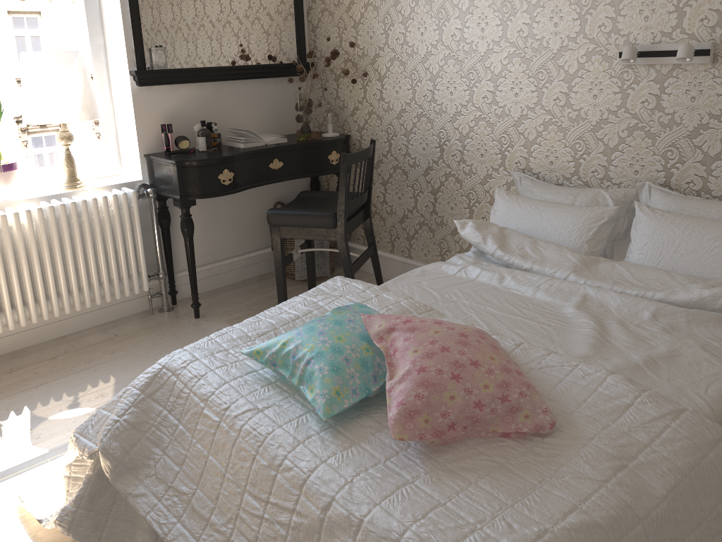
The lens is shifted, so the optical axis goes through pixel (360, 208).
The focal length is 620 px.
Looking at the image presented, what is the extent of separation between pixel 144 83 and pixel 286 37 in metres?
0.93

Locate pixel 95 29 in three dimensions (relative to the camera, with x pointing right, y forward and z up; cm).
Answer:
(-135, 317, 91)

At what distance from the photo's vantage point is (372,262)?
3.25 meters

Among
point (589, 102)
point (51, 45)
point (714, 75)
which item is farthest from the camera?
point (51, 45)

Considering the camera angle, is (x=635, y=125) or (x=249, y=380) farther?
(x=635, y=125)

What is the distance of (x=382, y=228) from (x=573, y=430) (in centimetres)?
237

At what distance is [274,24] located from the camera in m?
3.59

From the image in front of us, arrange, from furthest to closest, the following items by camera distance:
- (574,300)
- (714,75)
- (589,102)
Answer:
(589,102) > (714,75) > (574,300)

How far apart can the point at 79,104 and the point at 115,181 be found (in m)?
0.47

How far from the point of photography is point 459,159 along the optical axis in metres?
3.08

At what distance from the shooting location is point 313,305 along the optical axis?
6.25 ft

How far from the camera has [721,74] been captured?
7.04 ft

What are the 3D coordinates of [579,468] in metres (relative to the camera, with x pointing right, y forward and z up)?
(0.40, 1.15, -0.48)

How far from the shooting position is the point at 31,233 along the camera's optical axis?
2729mm

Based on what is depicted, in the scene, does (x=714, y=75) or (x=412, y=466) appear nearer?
(x=412, y=466)

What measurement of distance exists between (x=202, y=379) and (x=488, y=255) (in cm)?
126

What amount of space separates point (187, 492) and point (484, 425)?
28.0 inches

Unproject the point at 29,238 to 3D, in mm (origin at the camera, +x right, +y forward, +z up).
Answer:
(-1454, 2732, -131)

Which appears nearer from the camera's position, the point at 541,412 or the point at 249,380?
the point at 541,412

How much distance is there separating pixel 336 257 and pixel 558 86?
73.1 inches

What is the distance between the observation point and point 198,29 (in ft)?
10.8

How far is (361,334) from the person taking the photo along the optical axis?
4.86ft

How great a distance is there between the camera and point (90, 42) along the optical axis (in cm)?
316
